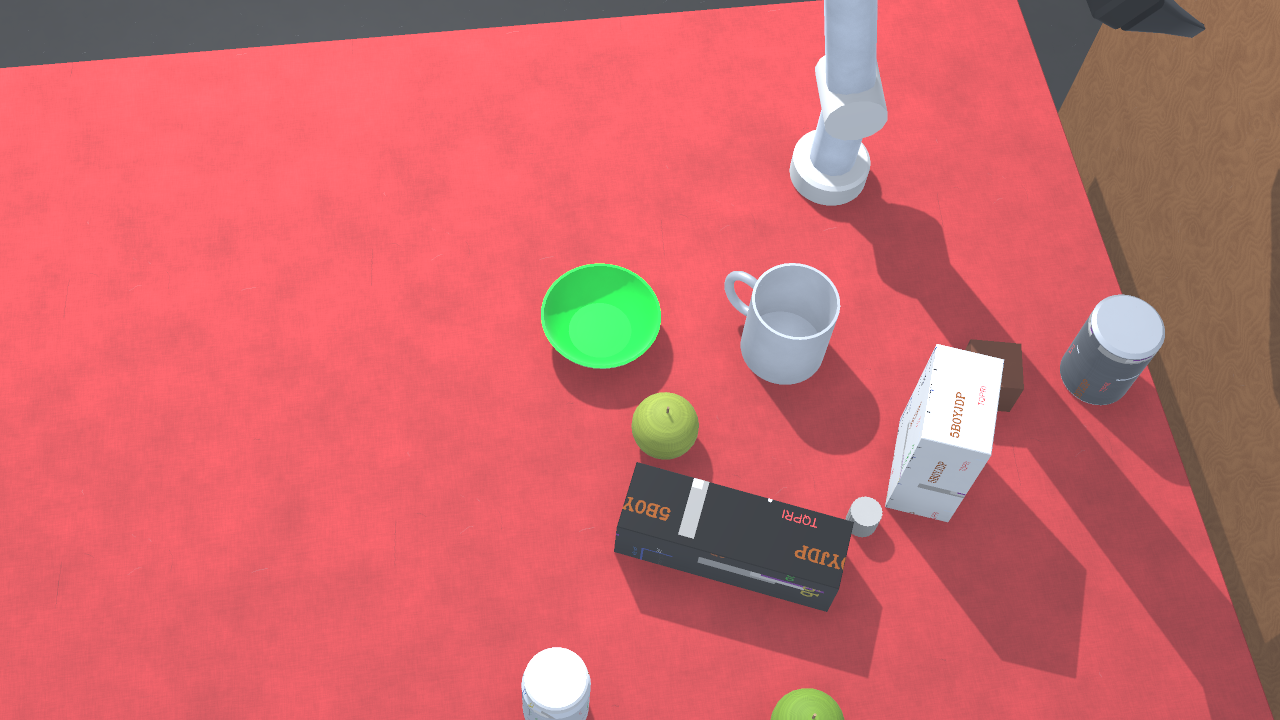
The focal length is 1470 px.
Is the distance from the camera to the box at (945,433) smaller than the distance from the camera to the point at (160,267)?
yes
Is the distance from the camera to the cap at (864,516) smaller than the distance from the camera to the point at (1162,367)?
yes
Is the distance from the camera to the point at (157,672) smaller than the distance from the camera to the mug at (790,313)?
yes
